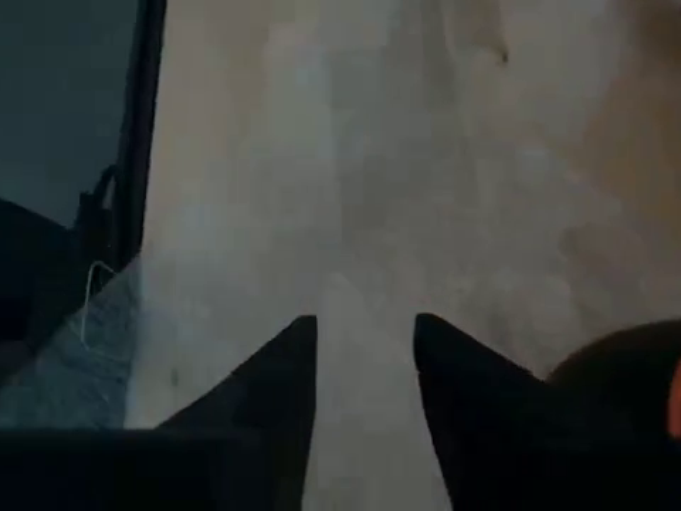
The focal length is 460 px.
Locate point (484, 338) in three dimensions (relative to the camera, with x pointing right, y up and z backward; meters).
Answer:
(0.080, -0.047, -0.260)

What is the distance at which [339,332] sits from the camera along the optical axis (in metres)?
0.258

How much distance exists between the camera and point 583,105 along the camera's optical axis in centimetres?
32.5

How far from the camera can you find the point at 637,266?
0.281m

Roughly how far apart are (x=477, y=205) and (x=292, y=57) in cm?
17.0

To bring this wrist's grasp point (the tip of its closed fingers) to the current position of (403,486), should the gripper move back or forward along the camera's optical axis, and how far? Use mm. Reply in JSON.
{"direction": "forward", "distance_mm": 120}

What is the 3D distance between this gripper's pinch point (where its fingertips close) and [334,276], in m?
0.162

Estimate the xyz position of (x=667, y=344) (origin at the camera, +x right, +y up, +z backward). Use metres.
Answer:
(0.106, -0.029, -0.153)

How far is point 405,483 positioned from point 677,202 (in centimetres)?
24.4

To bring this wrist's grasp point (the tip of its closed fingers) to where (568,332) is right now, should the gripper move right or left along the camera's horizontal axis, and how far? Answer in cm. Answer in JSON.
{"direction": "right", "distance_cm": 12.3}

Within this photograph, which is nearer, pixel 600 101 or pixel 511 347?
pixel 511 347

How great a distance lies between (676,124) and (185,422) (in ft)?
1.240

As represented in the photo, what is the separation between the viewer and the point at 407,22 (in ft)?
1.147

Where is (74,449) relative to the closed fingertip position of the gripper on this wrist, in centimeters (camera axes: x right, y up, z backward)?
(-2.5, 0.5, 7.8)

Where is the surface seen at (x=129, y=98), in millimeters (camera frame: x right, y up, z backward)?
(-149, 111, -317)

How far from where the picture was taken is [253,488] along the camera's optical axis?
43 millimetres

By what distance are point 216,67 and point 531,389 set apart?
32.5 centimetres

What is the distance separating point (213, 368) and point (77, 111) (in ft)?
0.687

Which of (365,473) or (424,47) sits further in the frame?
(424,47)

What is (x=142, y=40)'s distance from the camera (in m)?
0.338

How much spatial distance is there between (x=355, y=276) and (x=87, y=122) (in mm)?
214

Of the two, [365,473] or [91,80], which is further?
[91,80]

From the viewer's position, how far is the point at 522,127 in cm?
31.7

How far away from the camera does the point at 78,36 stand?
0.338m

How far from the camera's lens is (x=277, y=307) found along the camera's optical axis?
10.34 inches
